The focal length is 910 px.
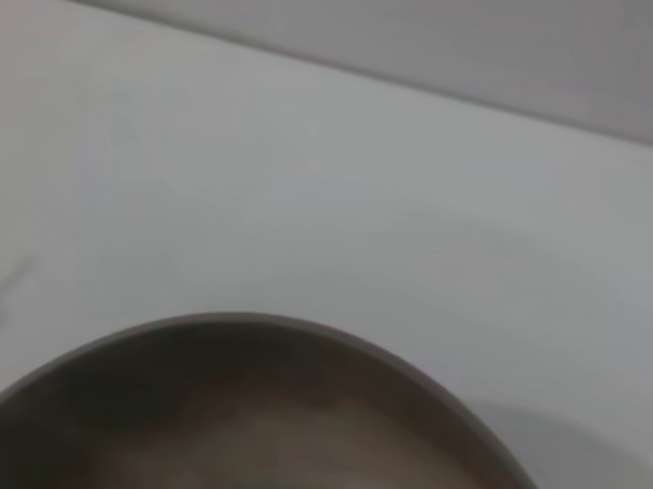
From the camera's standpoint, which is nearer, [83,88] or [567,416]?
[567,416]

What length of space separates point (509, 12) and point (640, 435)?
0.17 m

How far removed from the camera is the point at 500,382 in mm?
327

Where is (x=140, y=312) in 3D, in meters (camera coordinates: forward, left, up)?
(0.377, 0.076, -0.028)

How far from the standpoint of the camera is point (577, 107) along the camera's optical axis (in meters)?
0.39

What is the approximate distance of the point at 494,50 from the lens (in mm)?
386

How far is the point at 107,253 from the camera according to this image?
15.77 inches

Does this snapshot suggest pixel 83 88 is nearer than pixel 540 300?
No

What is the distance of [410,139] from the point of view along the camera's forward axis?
40.5 cm

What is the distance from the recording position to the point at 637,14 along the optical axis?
1.098 feet

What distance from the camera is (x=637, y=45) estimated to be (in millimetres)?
347

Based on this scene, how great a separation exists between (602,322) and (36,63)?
325mm

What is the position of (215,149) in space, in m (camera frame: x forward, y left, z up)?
(0.426, 0.051, 0.044)

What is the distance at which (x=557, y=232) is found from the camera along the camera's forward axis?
14.19 inches

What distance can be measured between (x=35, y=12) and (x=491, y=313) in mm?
326

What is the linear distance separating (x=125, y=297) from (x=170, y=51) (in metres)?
0.15

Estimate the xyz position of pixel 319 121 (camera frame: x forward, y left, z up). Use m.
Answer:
(0.422, 0.003, 0.057)

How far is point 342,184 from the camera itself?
39.7cm

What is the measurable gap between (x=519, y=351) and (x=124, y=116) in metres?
0.23

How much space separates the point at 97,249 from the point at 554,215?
0.644 feet
